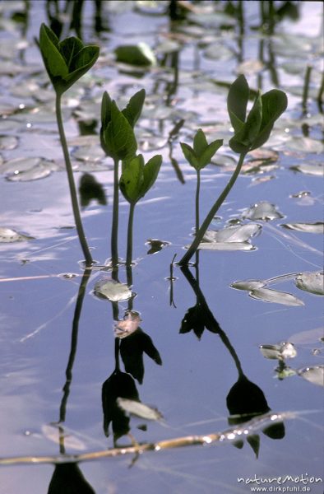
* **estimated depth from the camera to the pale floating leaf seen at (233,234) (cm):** 101.1
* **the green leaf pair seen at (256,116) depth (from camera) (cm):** 89.1
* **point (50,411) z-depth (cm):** 79.5
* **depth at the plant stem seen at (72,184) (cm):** 93.9
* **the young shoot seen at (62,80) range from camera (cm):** 90.5
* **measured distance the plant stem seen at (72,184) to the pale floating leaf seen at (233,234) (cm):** 15.0
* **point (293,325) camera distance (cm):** 88.5
